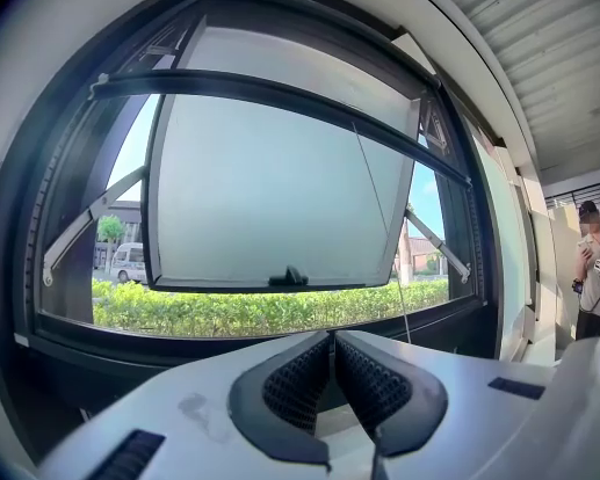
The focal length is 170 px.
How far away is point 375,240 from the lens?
602mm

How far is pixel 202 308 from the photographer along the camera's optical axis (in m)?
0.961

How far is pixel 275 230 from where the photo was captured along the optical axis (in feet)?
1.656

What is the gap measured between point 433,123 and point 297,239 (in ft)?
2.063

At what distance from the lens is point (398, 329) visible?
193mm

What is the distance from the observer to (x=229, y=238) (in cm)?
47.6

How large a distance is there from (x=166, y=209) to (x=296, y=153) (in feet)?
1.253

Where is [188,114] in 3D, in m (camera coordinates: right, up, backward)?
(-0.303, 0.328, -0.379)

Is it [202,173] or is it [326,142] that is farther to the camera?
[326,142]

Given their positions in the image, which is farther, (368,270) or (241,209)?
(368,270)

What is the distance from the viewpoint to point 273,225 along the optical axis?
0.501m

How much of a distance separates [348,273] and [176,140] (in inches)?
25.76

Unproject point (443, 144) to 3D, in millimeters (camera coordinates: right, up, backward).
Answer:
(454, 322, -415)

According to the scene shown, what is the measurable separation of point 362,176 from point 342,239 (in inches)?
8.72

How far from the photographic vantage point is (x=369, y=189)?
556 millimetres

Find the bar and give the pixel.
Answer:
(291, 94)

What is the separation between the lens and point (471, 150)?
0.341 metres

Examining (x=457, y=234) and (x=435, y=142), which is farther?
(x=435, y=142)
